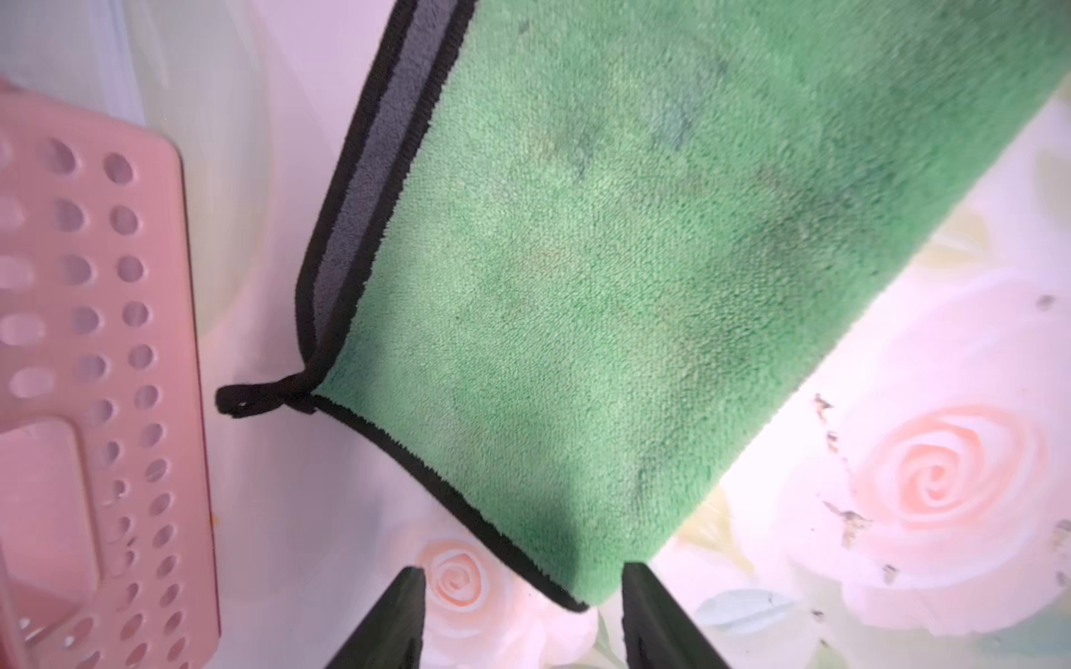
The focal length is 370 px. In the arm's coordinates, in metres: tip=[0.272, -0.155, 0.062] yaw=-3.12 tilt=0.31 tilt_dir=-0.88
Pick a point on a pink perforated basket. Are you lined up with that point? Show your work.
Pink perforated basket: pixel (106, 528)
Where the gripper would land: (545, 487)
Offset right in the image ≈ -0.156 m
Offset up in the image ≈ -0.019 m
Image right, in the arm's axes = (cos(yaw), sin(yaw)) = (cos(-3.12), sin(-3.12)) = (-1.000, -0.022)
Image up, in the arm's axes = (-sin(yaw), cos(yaw)) = (0.022, -1.000)
Move = offset right · image right + offset up · image up = -0.156 · (-1.000, -0.022) + (-0.019) · (0.022, -1.000) = (0.156, 0.022) m
New position = tip + move = (0.272, -0.155) + (0.156, 0.022) = (0.428, -0.133) m
Distance to move = √(0.156² + 0.022²) = 0.158 m
Lined up (within 0.02 m)? 0.158 ≥ 0.02, so no
